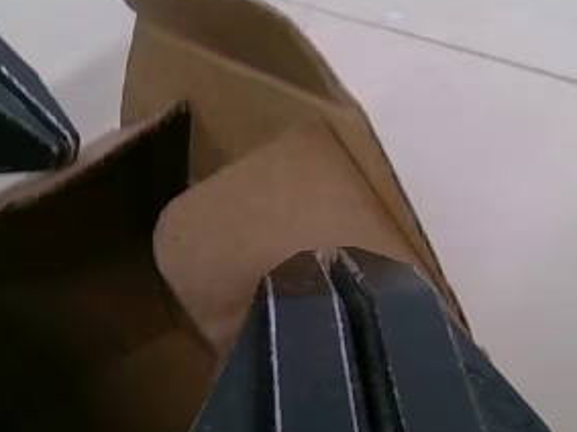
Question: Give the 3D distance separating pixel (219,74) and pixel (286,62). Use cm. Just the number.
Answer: 2.0

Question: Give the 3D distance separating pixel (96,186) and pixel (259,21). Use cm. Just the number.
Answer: 5.5

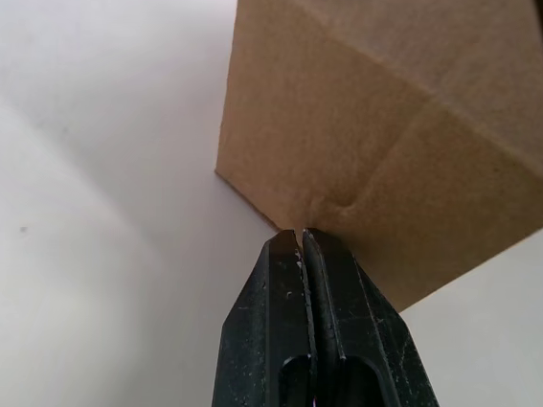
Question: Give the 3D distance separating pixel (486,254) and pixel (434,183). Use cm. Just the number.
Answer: 1.7

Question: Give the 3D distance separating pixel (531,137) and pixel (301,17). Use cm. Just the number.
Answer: 4.0

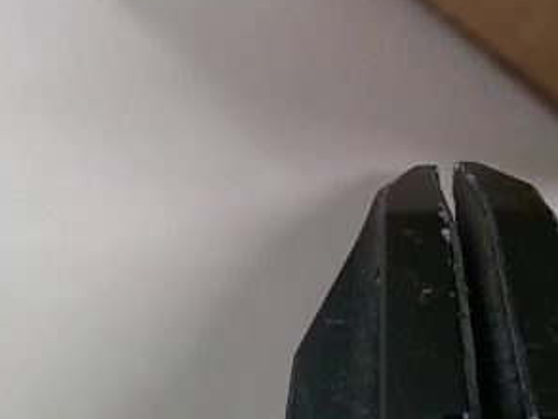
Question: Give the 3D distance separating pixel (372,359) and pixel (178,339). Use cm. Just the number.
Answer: 4.0

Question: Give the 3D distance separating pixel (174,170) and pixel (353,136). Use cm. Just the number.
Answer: 2.5

